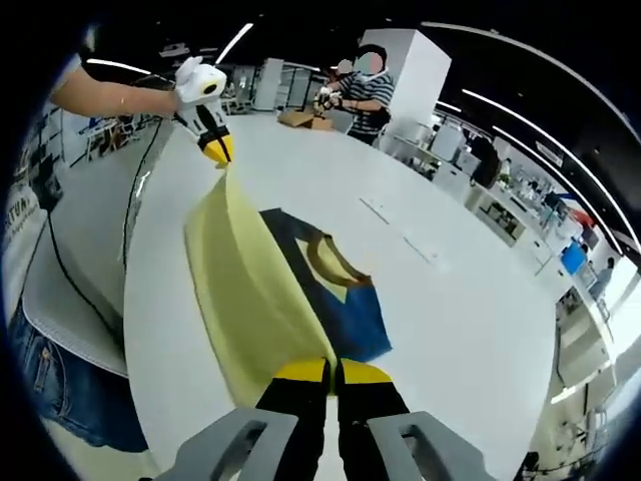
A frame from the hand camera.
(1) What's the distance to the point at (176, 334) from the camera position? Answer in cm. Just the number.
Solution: 20.3
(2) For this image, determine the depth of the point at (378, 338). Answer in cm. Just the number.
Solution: 27.1
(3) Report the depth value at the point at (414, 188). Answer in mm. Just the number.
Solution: 762
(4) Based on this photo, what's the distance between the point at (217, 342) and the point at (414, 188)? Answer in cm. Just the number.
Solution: 81.4
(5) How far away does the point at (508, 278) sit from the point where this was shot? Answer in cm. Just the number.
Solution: 49.2
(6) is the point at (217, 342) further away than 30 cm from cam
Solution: No
